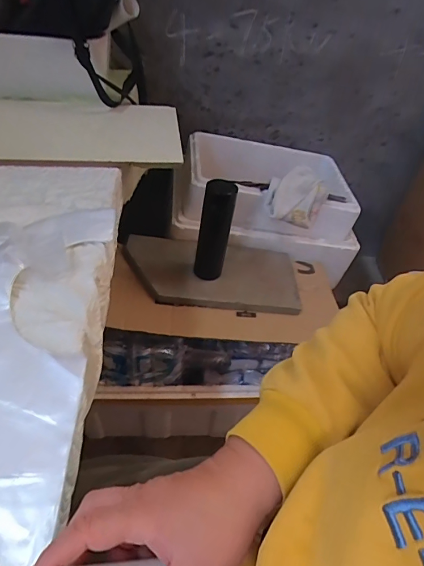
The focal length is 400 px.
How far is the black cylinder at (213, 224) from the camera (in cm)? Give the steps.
Opposite edges: (223, 179), (205, 280)
Actual size ≈ 20.8 cm
Size in pixels = √((223 − 205)² + (280 − 179)²) = 103 px
Depth = focal length × actual size / size in pixels = 400 × 20.8 / 103 = 80.8 cm
